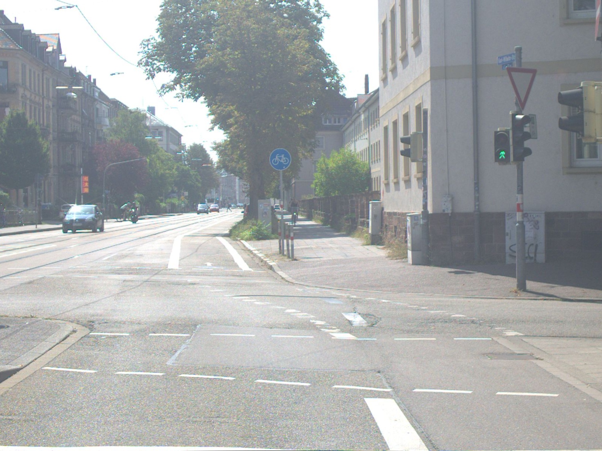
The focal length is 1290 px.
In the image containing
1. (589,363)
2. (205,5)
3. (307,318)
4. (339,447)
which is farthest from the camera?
(205,5)

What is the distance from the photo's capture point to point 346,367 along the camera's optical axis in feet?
40.5

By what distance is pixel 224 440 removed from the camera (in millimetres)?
8430

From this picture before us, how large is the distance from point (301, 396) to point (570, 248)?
54.6 ft

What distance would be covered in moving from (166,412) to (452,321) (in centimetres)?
782

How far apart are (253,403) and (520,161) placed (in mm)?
12942

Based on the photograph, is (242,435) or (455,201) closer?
(242,435)

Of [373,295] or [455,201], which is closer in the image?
[373,295]

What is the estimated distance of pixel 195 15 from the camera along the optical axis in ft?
210

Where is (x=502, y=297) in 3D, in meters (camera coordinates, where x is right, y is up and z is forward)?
(3.32, -1.19, 21.34)

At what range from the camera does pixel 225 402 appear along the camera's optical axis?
389 inches

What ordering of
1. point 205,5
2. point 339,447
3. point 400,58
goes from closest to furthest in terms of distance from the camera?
point 339,447 < point 400,58 < point 205,5

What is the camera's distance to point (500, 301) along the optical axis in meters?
20.0

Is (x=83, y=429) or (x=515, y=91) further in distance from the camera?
(x=515, y=91)

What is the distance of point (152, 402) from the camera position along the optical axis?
32.2 ft

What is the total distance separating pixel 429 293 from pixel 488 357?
9271mm

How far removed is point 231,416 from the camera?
30.7 feet

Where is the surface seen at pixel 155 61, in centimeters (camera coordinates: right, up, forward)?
(-724, 814, 6428)

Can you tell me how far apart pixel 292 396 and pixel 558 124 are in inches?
668

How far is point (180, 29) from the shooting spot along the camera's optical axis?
64195mm

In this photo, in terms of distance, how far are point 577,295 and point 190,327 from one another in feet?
26.9

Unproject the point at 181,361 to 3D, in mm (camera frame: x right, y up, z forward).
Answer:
(-1150, -1309, 12429)

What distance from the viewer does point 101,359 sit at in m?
12.7
